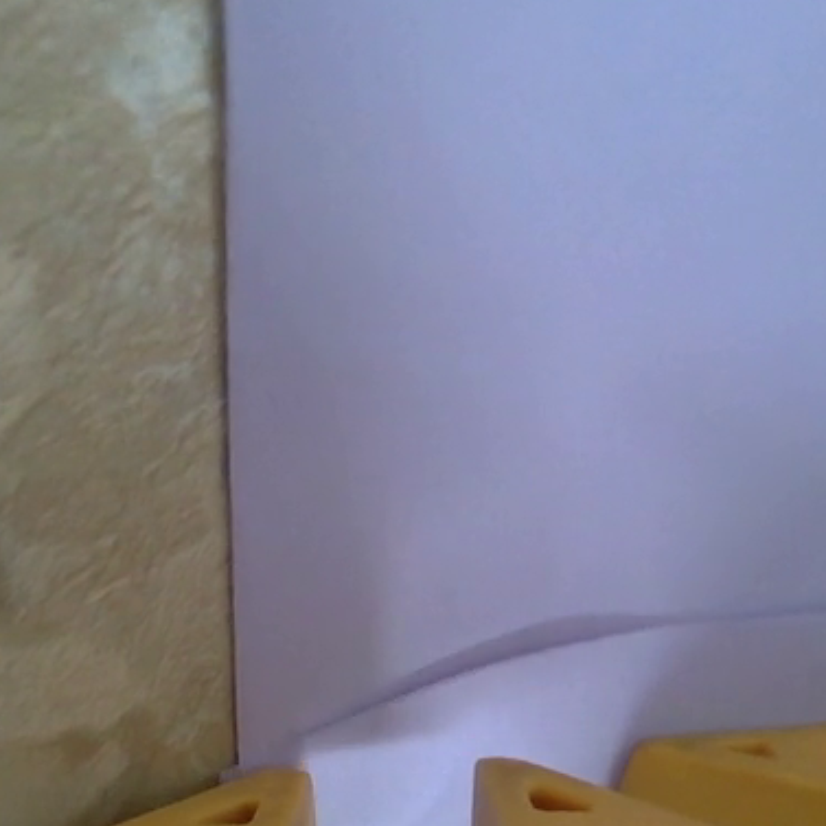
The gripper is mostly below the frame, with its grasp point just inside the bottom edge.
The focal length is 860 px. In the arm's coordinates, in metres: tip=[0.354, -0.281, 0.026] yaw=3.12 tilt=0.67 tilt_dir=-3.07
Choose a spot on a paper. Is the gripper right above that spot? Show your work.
Paper: at (603, 246)
Spot straight below the gripper: (356, 772)
Error right in the image ≈ 0.033 m
Error up in the image ≈ 0.056 m
Image right, in the arm's axes = (cos(yaw), sin(yaw)) = (cos(3.12), sin(3.12)) = (-1.000, 0.022)
Image up, in the arm's axes = (-sin(yaw), cos(yaw)) = (-0.022, -1.000)
Move = error right * image right + error up * image up = 0.033 * (-1.000, 0.022) + 0.056 * (-0.022, -1.000) = (-0.034, -0.055) m
Goal = tip + move = (0.354, -0.281) + (-0.034, -0.055) = (0.320, -0.336) m
Length of the move = sqrt((-0.034)^2 + (-0.055)^2) = 0.065 m
Lined up (within 0.02 m)? 0.065 >= 0.02, so no
